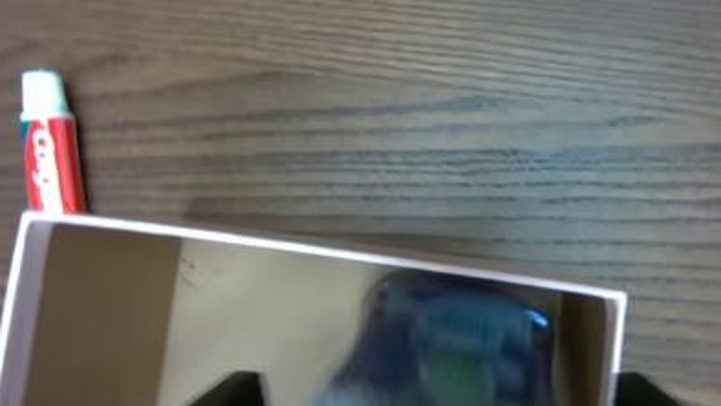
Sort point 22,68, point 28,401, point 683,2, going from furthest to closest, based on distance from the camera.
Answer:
point 22,68, point 683,2, point 28,401

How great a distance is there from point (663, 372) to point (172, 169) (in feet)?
0.81

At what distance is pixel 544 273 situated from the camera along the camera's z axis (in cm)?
26.5

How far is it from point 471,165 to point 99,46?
19.4 centimetres

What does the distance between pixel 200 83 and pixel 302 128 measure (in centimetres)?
5.7

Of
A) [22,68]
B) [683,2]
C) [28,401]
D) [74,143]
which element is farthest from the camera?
[22,68]

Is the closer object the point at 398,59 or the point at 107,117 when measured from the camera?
the point at 398,59

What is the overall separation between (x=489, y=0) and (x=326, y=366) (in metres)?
0.19

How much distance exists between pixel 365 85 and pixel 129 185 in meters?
0.12

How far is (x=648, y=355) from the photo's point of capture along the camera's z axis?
0.25 metres

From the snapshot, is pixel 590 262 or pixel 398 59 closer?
pixel 590 262

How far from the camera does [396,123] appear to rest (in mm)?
281

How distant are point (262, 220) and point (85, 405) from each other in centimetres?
10.4

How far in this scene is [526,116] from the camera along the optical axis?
27.0 centimetres

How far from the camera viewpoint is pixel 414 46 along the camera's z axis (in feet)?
0.92

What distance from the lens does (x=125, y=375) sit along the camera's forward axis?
261 millimetres

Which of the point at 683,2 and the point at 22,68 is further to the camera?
the point at 22,68

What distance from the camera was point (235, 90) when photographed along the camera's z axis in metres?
0.30

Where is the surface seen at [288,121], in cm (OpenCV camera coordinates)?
(-3.3, -3.9, 29.0)

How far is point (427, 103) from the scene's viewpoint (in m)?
0.28

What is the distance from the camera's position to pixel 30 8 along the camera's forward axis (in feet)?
1.04

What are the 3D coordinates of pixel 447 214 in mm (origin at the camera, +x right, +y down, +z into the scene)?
(41, 5, 274)

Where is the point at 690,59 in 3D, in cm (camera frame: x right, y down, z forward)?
(15.3, -6.7, 25.7)
